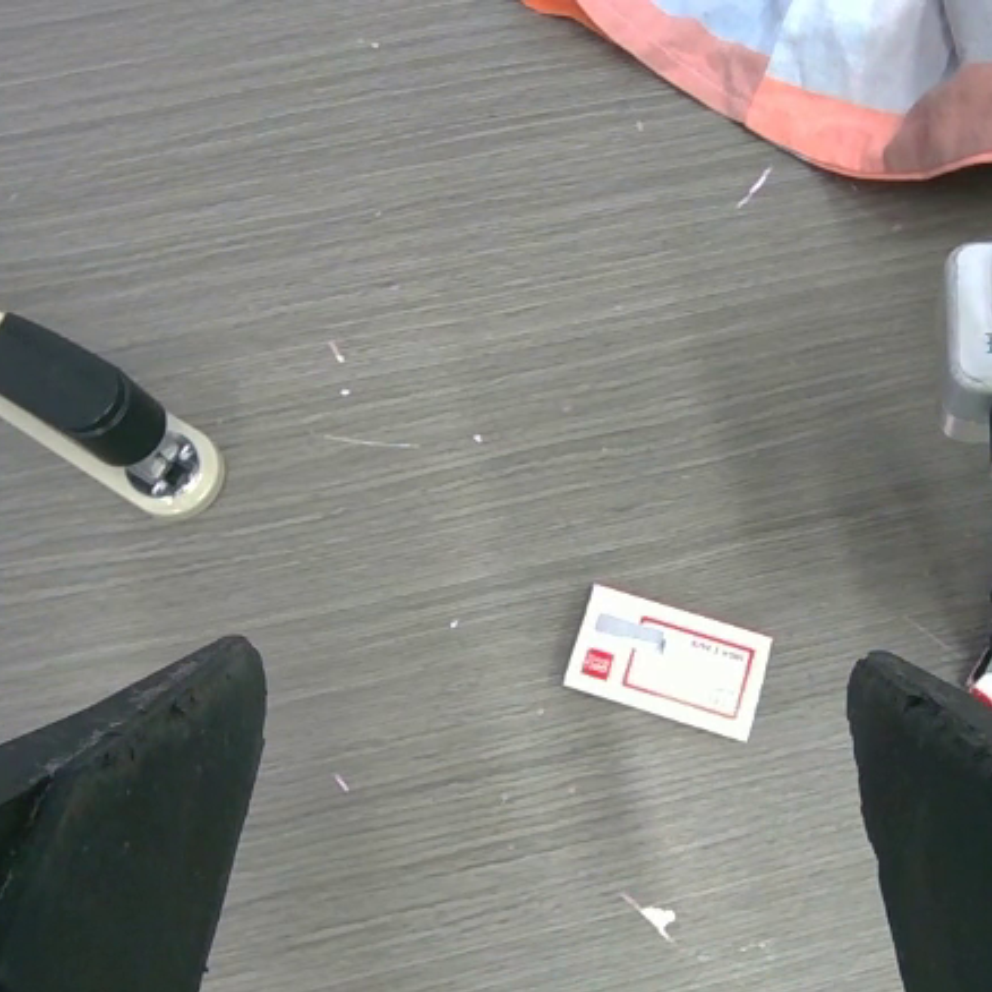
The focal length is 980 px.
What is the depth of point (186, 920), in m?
0.12
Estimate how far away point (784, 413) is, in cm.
38.5
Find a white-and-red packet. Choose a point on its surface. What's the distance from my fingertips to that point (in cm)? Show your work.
Where the fingertips would meet: at (549, 667), depth ~ 14.9 cm
White-and-red packet: at (669, 662), depth ~ 34.9 cm
Forward = object depth - fingertip depth = 34.9 - 14.9 = 20.0 cm
Right of the fingertips ~ 3.9 cm
Down from the fingertips ~ 2.2 cm
Total distance = sqrt(forward**2 + right**2 + down**2) = sqrt(20.0**2 + 3.9**2 + 2.2**2) = 20.5 cm
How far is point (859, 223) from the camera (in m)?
0.40
